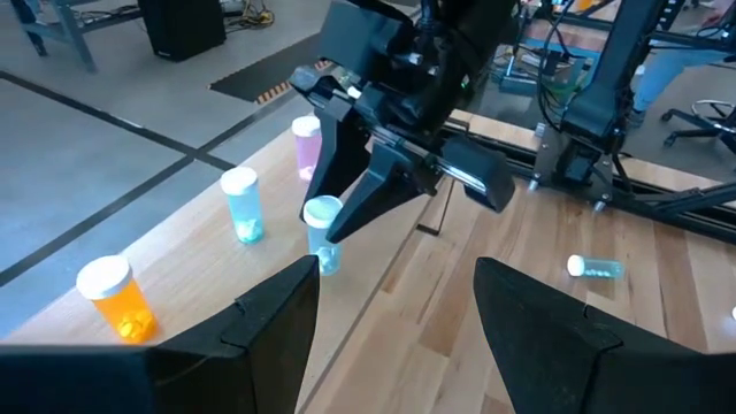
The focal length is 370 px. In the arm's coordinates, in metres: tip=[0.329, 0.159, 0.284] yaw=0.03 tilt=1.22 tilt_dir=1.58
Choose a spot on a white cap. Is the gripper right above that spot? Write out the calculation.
White cap: pixel (106, 275)
Spot straight below the gripper: below the image
Offset right in the image ≈ -0.159 m
Offset up in the image ≈ 0.067 m
Image right, in the arm's axes = (cos(yaw), sin(yaw)) = (cos(0.03), sin(0.03)) = (1.000, 0.030)
Image up, in the arm's axes = (-sin(yaw), cos(yaw)) = (-0.030, 1.000)
Move = offset right * image right + offset up * image up = -0.159 * (1.000, 0.030) + 0.067 * (-0.030, 1.000) = (-0.161, 0.062) m
New position = tip + move = (0.329, 0.159) + (-0.161, 0.062) = (0.168, 0.221) m
Distance to move = sqrt((-0.161)^2 + 0.062^2) = 0.173 m
Lined up (within 0.02 m)? 0.173 >= 0.02, so no
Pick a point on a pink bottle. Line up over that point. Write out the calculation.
Pink bottle: pixel (305, 125)
Spot straight below the gripper: below the image
Offset right in the image ≈ -0.069 m
Offset up in the image ≈ 0.249 m
Image right, in the arm's axes = (cos(yaw), sin(yaw)) = (cos(0.03), sin(0.03)) = (1.000, 0.030)
Image up, in the arm's axes = (-sin(yaw), cos(yaw)) = (-0.030, 1.000)
Move = offset right * image right + offset up * image up = -0.069 * (1.000, 0.030) + 0.249 * (-0.030, 1.000) = (-0.076, 0.247) m
New position = tip + move = (0.329, 0.159) + (-0.076, 0.247) = (0.253, 0.406) m
Distance to move = sqrt((-0.076)^2 + 0.247^2) = 0.258 m
Already lined up (within 0.02 m)? 0.258 >= 0.02, so no
